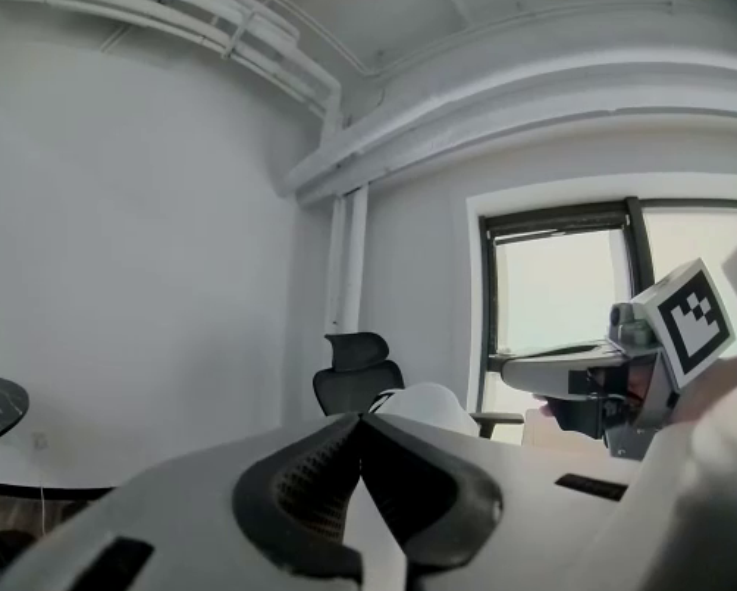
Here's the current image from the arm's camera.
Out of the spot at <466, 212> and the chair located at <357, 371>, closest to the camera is the chair located at <357, 371>.
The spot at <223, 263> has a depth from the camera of 47.0 inches.
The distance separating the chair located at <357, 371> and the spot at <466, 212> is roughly 40.0 inches.
